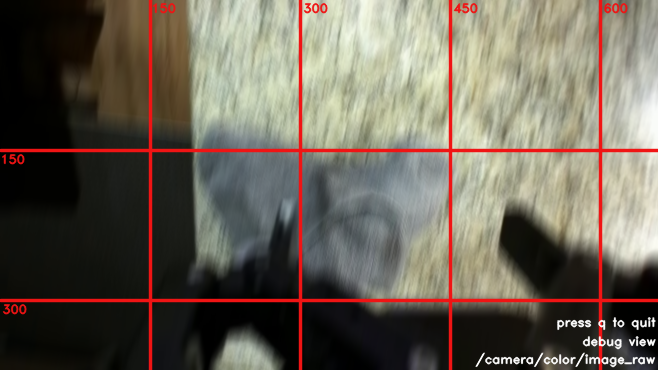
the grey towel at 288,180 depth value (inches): 15.1
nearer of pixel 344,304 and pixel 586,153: pixel 344,304
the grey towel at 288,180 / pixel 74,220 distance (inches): 63.6
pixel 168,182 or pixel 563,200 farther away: pixel 168,182
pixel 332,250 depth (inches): 14.2
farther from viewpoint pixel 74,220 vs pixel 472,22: pixel 74,220
